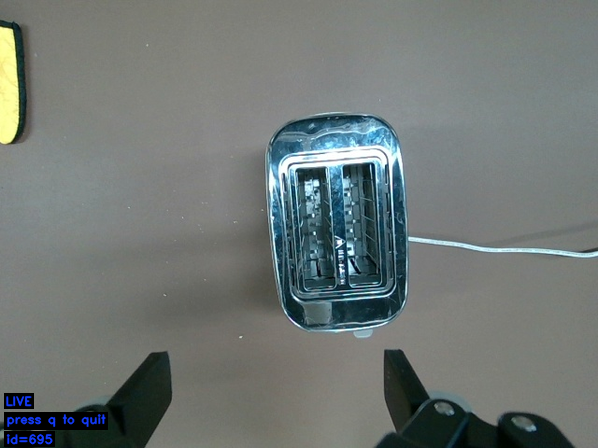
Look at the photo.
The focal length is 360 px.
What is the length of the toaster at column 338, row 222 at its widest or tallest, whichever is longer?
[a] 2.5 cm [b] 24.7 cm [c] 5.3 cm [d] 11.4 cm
[b]
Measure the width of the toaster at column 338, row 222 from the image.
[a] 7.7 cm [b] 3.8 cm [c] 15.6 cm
[c]
